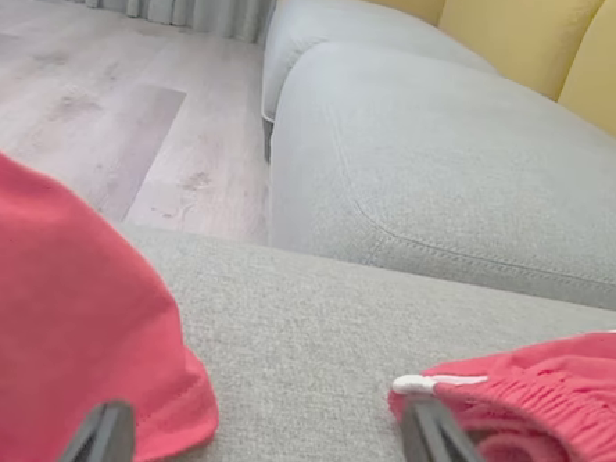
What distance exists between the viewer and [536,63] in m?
1.766

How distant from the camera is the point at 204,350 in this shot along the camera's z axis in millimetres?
266

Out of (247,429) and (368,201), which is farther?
(368,201)

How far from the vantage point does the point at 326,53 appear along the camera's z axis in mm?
1411

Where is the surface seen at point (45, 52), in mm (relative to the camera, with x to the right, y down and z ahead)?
(-898, -603, 2405)

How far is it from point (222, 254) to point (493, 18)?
199.3 centimetres

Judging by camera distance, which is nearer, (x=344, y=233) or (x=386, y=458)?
(x=386, y=458)

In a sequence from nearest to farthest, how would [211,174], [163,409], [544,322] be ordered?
[163,409] < [544,322] < [211,174]

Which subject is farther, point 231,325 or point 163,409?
point 231,325

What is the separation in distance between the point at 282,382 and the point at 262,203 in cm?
130.9

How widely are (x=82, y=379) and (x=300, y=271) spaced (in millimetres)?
190

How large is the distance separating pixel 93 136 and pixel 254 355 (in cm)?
155.0

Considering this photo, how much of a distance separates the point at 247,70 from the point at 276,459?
2.756 meters

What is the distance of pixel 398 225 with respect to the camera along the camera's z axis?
2.037 ft

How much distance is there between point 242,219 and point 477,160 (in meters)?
0.741

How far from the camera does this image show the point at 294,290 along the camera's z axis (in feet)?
1.097

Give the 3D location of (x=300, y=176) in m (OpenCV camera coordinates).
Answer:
(-0.011, -0.066, 0.896)

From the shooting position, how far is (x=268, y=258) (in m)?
0.363

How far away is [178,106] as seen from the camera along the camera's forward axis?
215.9cm

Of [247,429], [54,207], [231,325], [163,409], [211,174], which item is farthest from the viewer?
[211,174]

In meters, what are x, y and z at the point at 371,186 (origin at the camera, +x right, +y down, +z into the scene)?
(0.061, -0.041, 0.697)

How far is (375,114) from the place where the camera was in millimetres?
926

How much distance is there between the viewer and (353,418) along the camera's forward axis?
24.5cm
